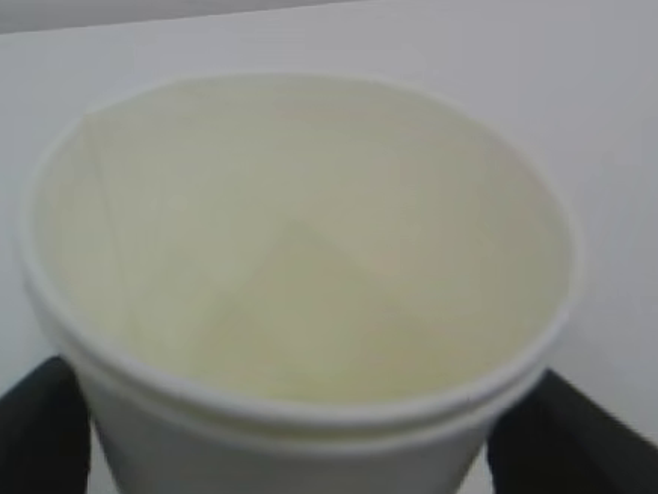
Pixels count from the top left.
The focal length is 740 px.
- the point at (634,177)-the point at (611,21) closer to camera: the point at (634,177)
- line length the point at (2,144) to the point at (608,21): 273 mm
- depth reading for the point at (2,144): 246 mm
- the point at (616,278)/the point at (608,21) closer to camera: the point at (616,278)
- spatial distance the point at (611,21) to the point at (464,89): 107 mm
